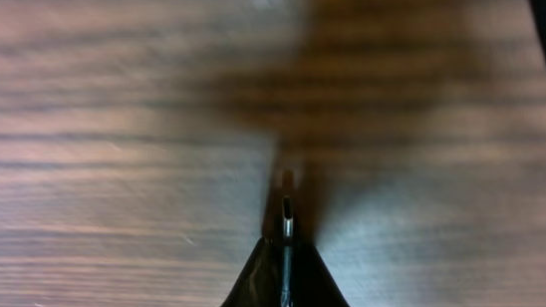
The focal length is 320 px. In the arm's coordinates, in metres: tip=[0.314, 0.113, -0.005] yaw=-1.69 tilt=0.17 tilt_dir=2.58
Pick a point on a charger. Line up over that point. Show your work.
Charger: at (287, 214)
Where the gripper would land: (295, 244)
Offset right in the picture ≈ -0.003 m
Offset up in the picture ≈ 0.014 m
Picture right, in the arm's axes = (cos(yaw), sin(yaw)) = (cos(-1.69), sin(-1.69)) = (-0.119, -0.993)
Picture up, in the arm's axes = (-sin(yaw), cos(yaw)) = (0.993, -0.119)
Move = offset right * picture right + offset up * picture up = -0.003 * (-0.119, -0.993) + 0.014 * (0.993, -0.119) = (0.014, 0.001) m
New position = tip + move = (0.314, 0.113) + (0.014, 0.001) = (0.328, 0.114) m
Distance to move = sqrt(0.014^2 + 0.001^2) = 0.014 m
Lined up before the move (within 0.02 m)? 0.014 < 0.02, so yes
